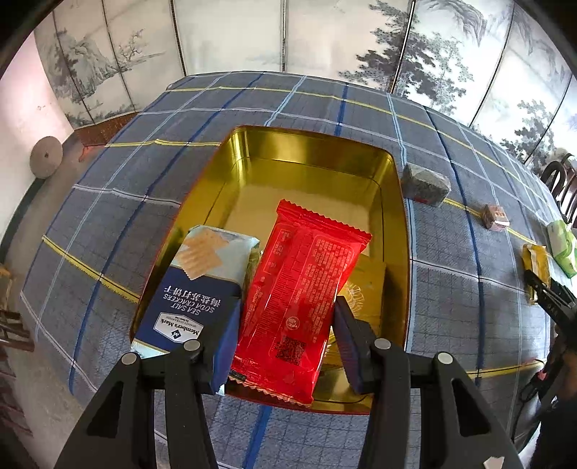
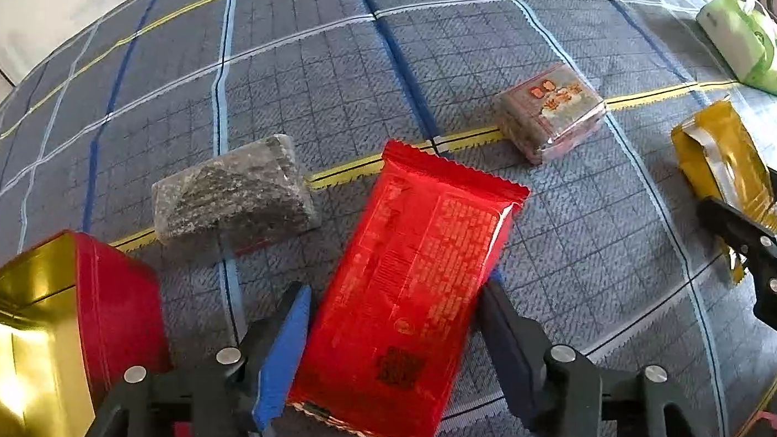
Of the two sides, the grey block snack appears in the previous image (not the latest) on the right.
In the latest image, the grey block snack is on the left.
